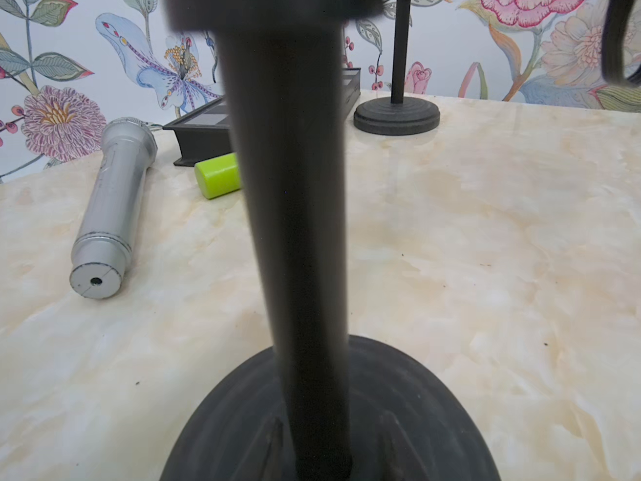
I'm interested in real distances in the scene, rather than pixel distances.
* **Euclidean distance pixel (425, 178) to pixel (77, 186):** 35.1 centimeters
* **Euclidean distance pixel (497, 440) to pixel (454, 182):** 21.9 centimeters
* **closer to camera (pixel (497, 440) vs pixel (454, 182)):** pixel (497, 440)
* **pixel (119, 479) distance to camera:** 12.5 centimeters
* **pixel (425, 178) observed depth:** 30.8 centimeters
